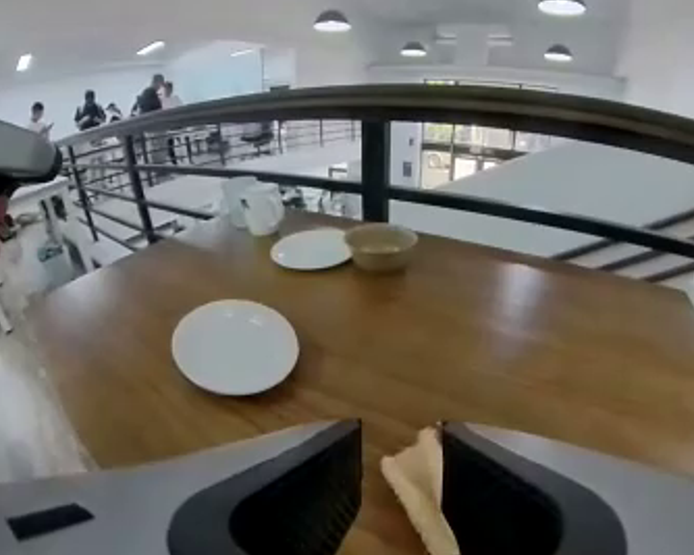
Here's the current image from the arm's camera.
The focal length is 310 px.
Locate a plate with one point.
[235, 348]
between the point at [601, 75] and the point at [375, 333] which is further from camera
the point at [601, 75]
